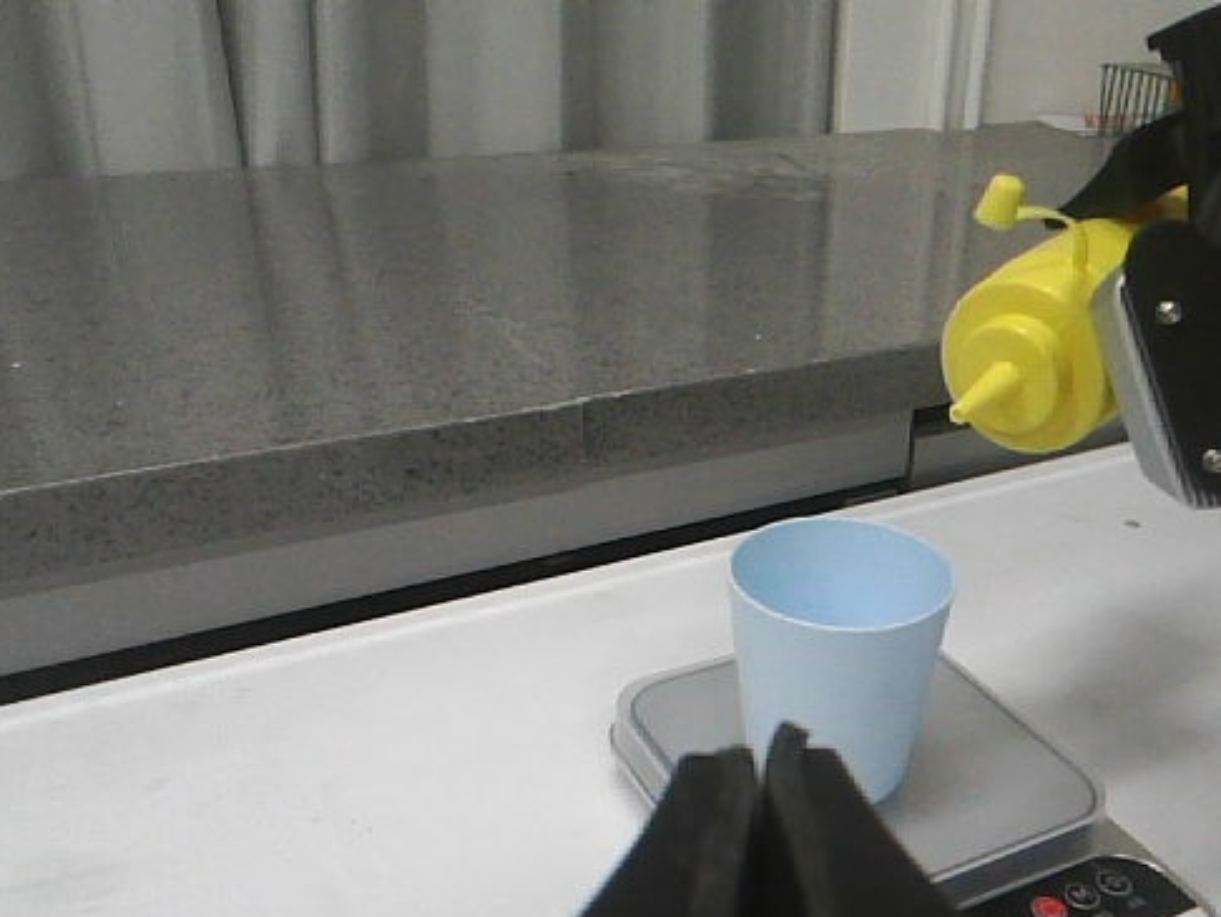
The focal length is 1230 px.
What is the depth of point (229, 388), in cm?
59.6
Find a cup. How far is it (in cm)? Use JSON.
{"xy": [840, 601], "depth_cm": 44.9}
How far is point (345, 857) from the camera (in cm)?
45.1
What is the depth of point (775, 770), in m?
0.113
